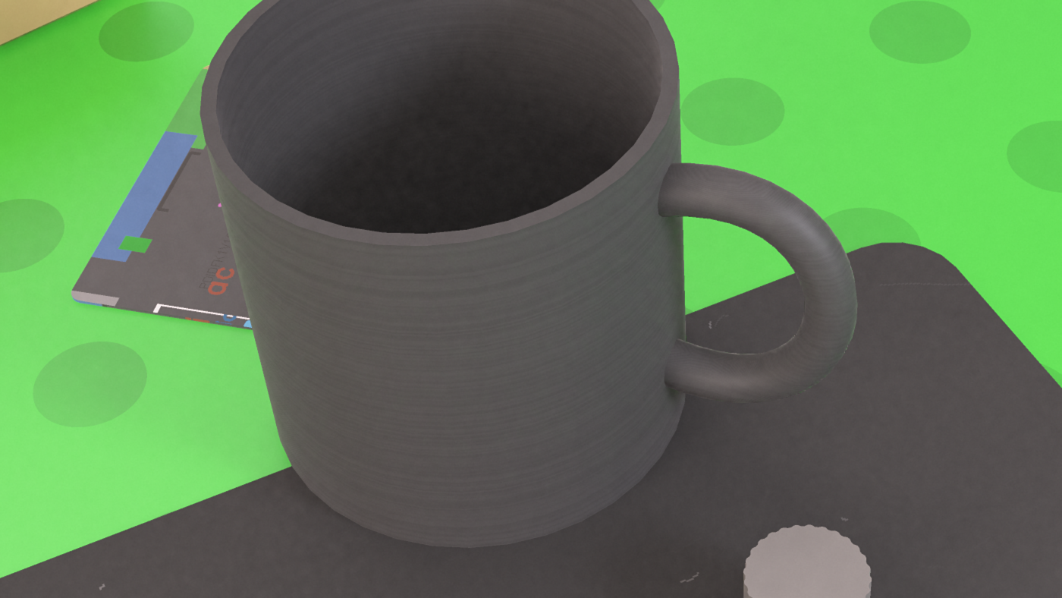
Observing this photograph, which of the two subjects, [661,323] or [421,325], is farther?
[661,323]

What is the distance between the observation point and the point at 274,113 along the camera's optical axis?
409 mm

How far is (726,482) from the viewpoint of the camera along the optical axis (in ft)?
1.357

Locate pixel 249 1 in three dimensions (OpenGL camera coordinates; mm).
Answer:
(-75, 79, -539)

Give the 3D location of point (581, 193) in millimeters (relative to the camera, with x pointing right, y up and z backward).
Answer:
(9, 18, -352)

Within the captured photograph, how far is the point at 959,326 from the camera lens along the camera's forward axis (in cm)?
43.9

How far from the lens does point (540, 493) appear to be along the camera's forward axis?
0.398 m

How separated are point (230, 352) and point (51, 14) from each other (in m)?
0.136

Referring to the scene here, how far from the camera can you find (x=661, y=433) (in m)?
0.415

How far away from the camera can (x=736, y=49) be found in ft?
1.675

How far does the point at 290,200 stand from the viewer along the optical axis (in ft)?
1.396

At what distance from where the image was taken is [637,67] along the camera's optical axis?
15.71 inches

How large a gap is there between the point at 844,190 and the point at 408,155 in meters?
0.104

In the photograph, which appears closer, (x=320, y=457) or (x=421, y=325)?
(x=421, y=325)

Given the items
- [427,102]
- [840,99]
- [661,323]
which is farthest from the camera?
[840,99]

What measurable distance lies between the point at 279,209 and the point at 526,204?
10.9 cm

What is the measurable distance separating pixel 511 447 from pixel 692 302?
81 mm

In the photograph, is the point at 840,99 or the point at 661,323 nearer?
the point at 661,323

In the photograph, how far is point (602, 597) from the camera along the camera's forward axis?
0.396 metres

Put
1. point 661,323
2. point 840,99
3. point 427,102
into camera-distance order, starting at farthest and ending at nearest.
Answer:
point 840,99, point 427,102, point 661,323

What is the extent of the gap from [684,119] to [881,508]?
12.7 centimetres

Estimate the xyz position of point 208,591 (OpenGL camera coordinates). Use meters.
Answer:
(-0.065, -0.058, -0.404)

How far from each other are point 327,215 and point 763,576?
0.131m
